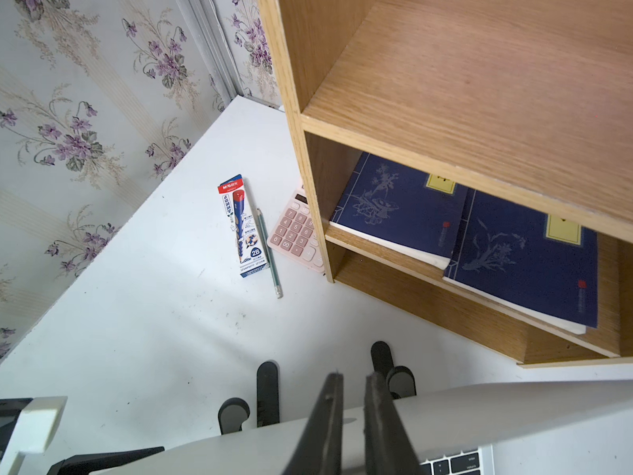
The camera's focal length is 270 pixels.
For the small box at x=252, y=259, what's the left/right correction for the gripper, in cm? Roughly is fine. 17 centimetres to the left
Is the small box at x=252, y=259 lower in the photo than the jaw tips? no
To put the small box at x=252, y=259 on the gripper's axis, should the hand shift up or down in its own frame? down
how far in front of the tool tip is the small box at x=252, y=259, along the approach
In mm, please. 325 millimetres
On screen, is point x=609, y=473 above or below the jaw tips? below
